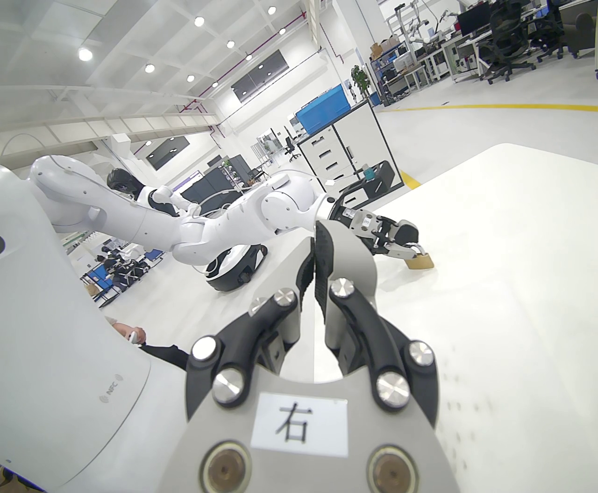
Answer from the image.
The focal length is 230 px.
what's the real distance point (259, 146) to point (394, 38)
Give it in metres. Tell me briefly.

4.35 metres

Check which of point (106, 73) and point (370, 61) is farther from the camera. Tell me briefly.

Probably point (370, 61).

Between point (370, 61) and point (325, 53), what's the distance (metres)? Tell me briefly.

Best guess: 1.46 metres.

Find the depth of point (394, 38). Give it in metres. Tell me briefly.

Roughly 5.32 metres from the viewpoint.

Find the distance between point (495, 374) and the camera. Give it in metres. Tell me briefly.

Depth: 0.23 metres.

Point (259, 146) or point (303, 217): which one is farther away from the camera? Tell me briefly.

Point (259, 146), I'd say.

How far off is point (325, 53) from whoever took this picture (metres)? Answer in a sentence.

That's 6.20 metres.

